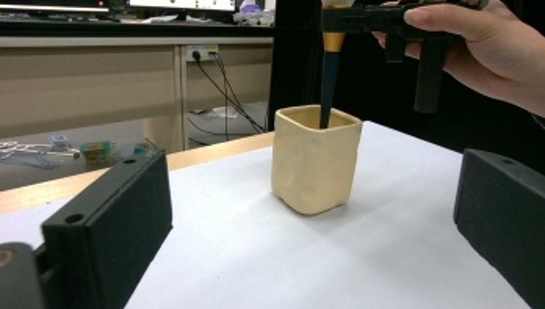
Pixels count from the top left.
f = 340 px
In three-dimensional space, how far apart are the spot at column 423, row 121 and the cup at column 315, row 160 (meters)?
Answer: 1.019 m or so.
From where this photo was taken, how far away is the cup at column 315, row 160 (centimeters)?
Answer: Maybe 36.3 cm.
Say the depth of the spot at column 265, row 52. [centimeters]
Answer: I'd estimate 188.9 cm.
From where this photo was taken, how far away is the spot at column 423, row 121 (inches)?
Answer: Its depth is about 48.5 in.
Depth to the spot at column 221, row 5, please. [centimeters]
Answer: It's roughly 191.4 cm from the lens.
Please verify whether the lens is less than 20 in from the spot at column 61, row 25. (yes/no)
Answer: no
